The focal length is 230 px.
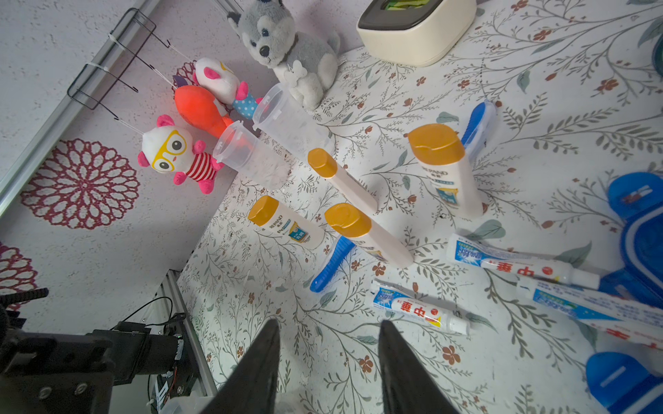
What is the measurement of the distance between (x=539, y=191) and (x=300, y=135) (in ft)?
1.056

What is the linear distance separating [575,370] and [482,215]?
0.415 ft

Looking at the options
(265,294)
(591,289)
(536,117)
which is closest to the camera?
(591,289)

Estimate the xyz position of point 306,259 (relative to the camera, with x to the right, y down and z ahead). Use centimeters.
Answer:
(-3.6, 8.6, 37.5)

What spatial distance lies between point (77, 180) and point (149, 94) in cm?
26.2

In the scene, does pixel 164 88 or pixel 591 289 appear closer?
pixel 591 289

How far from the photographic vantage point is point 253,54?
484 millimetres

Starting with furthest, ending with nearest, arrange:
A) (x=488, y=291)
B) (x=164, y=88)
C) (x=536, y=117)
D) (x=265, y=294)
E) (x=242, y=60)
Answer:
(x=242, y=60)
(x=164, y=88)
(x=265, y=294)
(x=536, y=117)
(x=488, y=291)

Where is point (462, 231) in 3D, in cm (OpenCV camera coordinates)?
(14.4, 2.9, 24.8)

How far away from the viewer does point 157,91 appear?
60.5cm

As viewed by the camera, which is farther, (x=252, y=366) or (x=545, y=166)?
(x=545, y=166)

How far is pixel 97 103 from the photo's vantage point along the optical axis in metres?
0.536

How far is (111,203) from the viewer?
61.1cm

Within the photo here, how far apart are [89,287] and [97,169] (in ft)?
0.973

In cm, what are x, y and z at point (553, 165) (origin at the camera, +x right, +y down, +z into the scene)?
(21.6, -3.3, 22.2)

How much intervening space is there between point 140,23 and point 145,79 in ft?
0.378

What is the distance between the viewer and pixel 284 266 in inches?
15.83

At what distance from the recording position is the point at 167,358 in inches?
17.84

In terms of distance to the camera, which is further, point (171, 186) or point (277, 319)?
point (171, 186)

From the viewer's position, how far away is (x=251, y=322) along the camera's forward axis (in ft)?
1.293

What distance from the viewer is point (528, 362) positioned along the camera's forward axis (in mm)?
180

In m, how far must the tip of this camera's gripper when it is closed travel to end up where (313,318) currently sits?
0.247

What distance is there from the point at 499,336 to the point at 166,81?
2.610 ft

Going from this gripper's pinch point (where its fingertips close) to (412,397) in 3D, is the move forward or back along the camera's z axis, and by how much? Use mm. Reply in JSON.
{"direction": "back", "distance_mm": 35}

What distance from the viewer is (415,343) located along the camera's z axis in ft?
0.762

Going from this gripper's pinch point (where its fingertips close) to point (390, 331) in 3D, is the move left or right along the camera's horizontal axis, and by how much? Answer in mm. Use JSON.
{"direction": "right", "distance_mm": 22}

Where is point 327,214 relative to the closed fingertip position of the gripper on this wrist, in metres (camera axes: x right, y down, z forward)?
(-0.002, -0.041, 0.118)
